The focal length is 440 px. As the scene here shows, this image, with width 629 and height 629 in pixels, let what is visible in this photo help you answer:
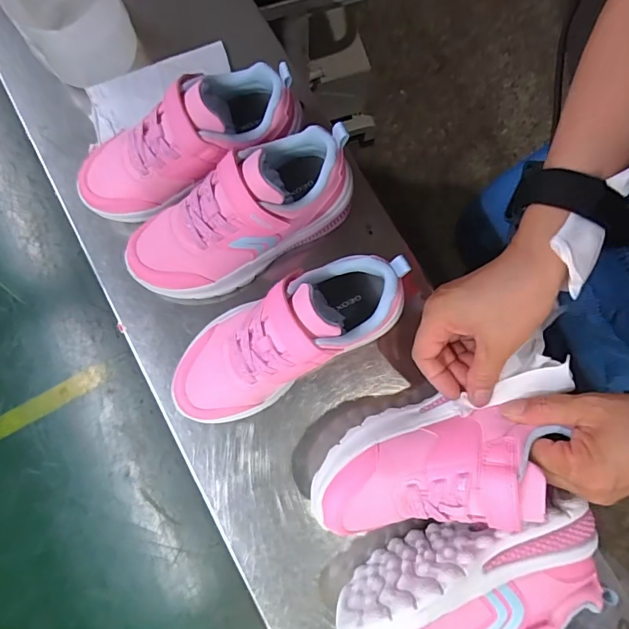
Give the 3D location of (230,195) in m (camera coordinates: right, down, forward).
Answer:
(-0.063, -0.089, 0.329)

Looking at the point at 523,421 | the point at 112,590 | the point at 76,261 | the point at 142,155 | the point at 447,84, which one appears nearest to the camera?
the point at 523,421

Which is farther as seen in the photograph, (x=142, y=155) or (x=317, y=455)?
(x=317, y=455)

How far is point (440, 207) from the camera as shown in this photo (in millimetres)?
1164

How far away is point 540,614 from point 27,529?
41.2cm

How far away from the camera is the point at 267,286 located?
1.344 feet

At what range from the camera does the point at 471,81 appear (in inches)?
47.35

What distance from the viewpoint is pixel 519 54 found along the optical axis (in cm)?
119.5

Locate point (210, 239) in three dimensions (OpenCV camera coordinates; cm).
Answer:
(-8.2, -6.0, 34.8)

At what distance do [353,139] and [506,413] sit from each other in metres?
0.977

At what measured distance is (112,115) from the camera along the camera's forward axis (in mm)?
409

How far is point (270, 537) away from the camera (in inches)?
14.80

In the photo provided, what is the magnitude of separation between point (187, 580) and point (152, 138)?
0.377 m

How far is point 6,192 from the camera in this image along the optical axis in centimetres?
44.3

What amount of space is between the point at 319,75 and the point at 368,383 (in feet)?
2.344

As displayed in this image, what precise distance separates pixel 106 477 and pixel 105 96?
0.356 meters

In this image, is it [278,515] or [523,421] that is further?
[278,515]

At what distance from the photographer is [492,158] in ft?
3.842

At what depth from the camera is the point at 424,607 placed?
28.9 centimetres

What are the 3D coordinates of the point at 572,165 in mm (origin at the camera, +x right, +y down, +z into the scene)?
(154, -89, 268)

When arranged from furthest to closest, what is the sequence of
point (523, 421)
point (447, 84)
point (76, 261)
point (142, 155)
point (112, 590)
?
point (447, 84) → point (76, 261) → point (112, 590) → point (142, 155) → point (523, 421)

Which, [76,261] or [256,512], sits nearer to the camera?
[256,512]

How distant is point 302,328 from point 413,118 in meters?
1.080
